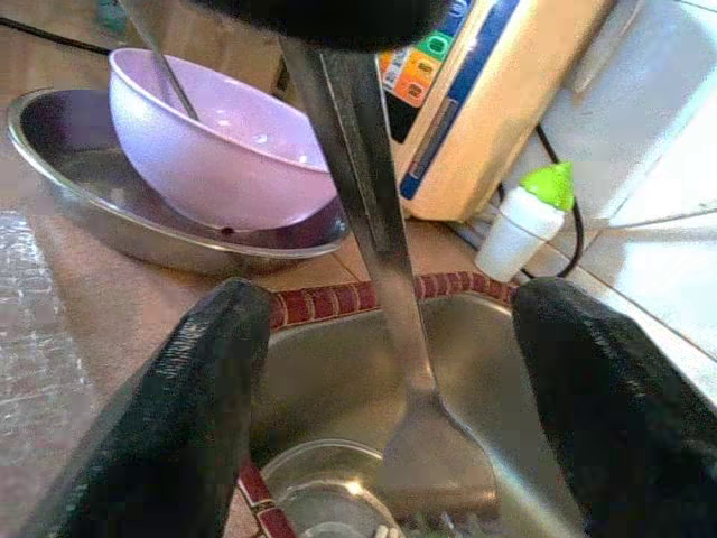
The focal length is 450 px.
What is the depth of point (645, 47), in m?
0.413
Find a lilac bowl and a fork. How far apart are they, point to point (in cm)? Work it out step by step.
Lilac bowl: at (219, 151), depth ≈ 21.0 cm
Fork: at (385, 291), depth ≈ 9.6 cm
Gap in the image plane ≈ 9.2 cm
Depth gap = 21.0 - 9.6 = 11.4 cm
Straight-line distance = √(gap in the image plane² + depth gap²) = √(9.2² + 11.4²) = 14.6 cm
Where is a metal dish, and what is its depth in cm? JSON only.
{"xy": [133, 219], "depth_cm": 18.3}
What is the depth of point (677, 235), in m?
0.402
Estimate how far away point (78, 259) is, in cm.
19.2
